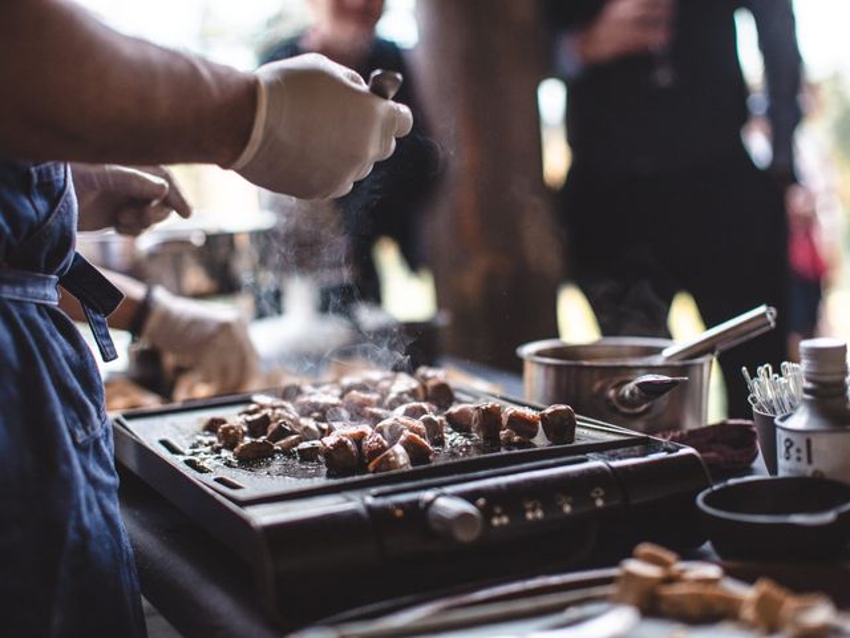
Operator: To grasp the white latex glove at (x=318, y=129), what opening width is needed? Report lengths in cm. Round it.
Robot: around 10 cm
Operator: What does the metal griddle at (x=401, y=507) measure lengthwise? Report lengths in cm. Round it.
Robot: around 42 cm
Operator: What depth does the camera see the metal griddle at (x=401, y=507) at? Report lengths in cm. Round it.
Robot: around 105 cm
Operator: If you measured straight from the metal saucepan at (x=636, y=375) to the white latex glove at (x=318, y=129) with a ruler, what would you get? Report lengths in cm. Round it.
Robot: around 41 cm
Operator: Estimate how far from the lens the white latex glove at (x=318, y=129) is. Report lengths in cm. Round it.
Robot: around 108 cm
